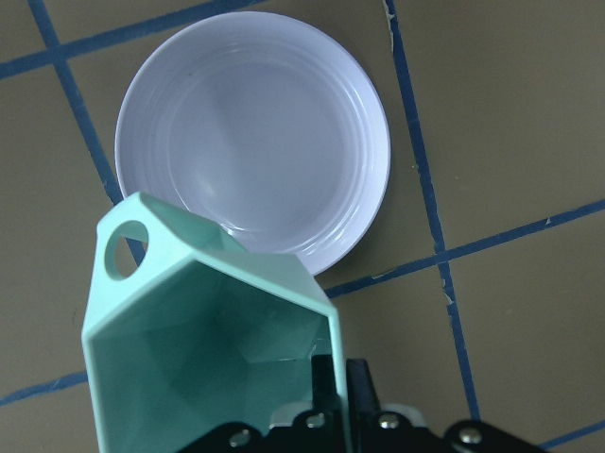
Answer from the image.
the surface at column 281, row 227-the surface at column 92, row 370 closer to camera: surface at column 92, row 370
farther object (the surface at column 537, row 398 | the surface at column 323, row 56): surface at column 537, row 398
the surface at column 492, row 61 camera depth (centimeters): 34.9
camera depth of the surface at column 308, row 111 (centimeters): 33.9
